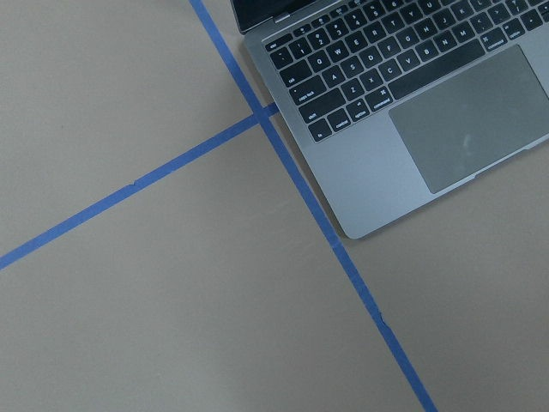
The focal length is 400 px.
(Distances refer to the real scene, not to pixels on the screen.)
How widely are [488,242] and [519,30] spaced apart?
0.645 feet

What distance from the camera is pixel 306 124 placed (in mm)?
360

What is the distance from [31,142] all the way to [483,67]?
1.375 ft

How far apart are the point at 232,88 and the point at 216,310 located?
202 millimetres

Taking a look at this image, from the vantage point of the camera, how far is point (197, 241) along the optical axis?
360mm

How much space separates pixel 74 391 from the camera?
0.353 metres

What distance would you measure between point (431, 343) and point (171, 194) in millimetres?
270

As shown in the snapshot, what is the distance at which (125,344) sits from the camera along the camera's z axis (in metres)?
0.355

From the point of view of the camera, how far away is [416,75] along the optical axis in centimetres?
36.1

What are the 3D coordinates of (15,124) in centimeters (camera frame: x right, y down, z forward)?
(-23.9, -7.7, 36.6)

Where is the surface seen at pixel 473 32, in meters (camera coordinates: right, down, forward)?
(0.182, -0.160, 0.363)

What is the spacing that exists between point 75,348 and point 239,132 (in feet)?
0.799

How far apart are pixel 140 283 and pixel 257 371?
131 millimetres

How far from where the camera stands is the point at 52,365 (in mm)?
354

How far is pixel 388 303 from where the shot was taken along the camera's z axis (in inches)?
14.05

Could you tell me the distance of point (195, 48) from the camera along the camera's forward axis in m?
0.370

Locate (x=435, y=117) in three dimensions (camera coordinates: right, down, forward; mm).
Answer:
(145, -82, 359)

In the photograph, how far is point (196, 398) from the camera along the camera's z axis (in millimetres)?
353
